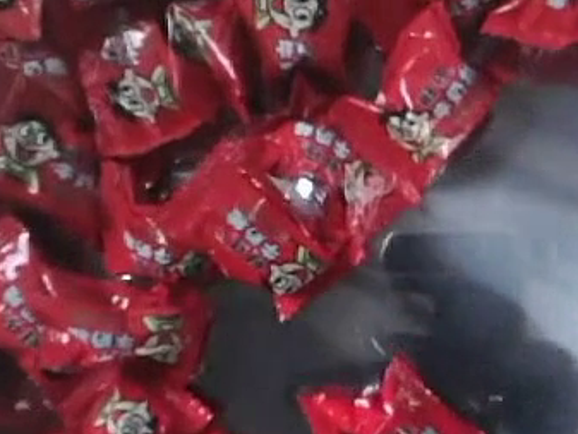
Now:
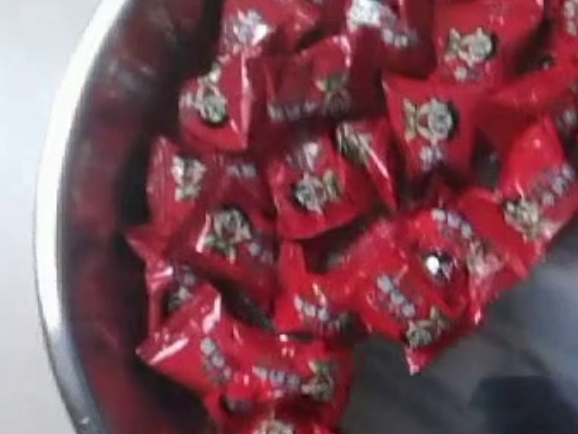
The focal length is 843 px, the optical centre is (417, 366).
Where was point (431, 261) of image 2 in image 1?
[301, 183]
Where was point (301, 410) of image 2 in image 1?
[147, 375]
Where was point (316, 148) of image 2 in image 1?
[140, 36]
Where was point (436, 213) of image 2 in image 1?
[300, 127]
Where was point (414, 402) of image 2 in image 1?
[286, 359]
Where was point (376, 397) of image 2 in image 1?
[239, 353]
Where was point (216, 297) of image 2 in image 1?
[22, 233]
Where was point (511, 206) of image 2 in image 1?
[396, 119]
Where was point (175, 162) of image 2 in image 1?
out of view
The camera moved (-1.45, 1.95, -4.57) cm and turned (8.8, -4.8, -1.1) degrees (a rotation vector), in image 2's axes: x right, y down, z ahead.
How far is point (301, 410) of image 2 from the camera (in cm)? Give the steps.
Match in image 1: (147, 375)
Lens distortion: small
Corrected for the turn = (147, 375) rotated by (-8.8, 4.8, 1.1) degrees = (219, 500)
Disparity in y = 500 - 410 = 90 px
Pixels from centre = 500 - 366 = 134 px
Depth = (focal length · move down - pixels from centre · move ahead) / disparity = (843 · 1.95 - 134 · (-4.57)) / 90 = (1643.85 - (-612.38)) / 90 = 2256.23 / 90 = 25.1 cm
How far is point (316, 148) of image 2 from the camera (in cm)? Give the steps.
Match in image 1: (140, 36)
Lens distortion: small
Corrected for the turn = (140, 36) rotated by (-8.8, 4.8, 1.1) degrees = (232, 179)
Disparity in x = 232 - 316 = -84 px
Pixels from centre = 232 - 417 = -185 px
Depth = (focal length · move right - pixels from centre · move ahead) / disparity = (843 · (-1.45) - (-185) · (-4.57)) / (-84) = (-1222.35 - 845.45) / (-84) = -2067.8 / (-84) = 24.6 cm
